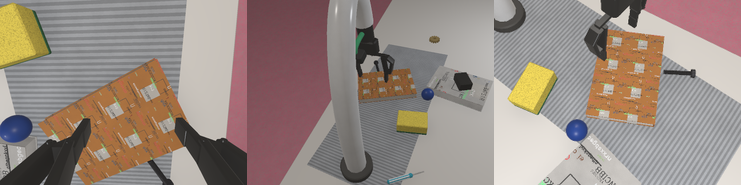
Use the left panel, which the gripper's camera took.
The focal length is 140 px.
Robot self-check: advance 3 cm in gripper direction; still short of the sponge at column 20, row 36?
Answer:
yep
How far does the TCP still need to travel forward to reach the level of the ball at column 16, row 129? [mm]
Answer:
~47 mm
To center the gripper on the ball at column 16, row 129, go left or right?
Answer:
left
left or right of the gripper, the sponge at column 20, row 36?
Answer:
left
